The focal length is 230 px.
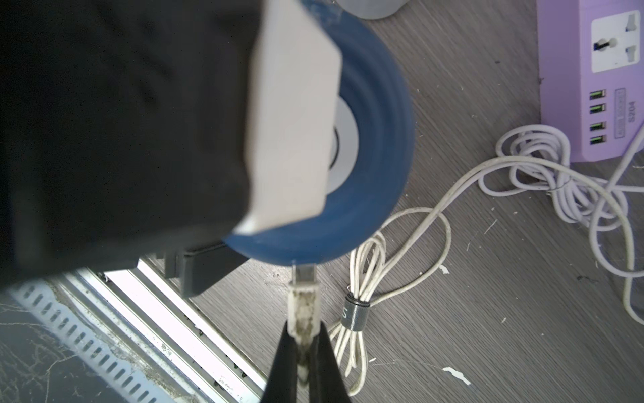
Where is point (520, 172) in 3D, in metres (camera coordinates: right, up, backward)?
(0.188, 0.026, -0.201)

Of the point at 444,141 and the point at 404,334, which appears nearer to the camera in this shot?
the point at 444,141

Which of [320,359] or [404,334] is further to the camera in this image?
[404,334]

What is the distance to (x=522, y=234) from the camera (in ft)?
0.687

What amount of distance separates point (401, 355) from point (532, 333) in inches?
5.06

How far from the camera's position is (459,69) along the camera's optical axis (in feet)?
0.630

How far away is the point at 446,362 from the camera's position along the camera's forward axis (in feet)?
0.753

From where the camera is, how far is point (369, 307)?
8.85 inches

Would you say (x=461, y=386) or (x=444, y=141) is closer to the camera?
(x=444, y=141)

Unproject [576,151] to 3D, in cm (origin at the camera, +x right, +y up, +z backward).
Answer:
(20.9, 3.8, -17.7)

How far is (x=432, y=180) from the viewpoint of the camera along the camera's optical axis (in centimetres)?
20.5

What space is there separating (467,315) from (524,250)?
78 mm

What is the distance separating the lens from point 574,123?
0.174m

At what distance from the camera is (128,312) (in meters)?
0.236

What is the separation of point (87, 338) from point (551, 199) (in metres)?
0.478

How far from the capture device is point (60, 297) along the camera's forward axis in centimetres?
23.6
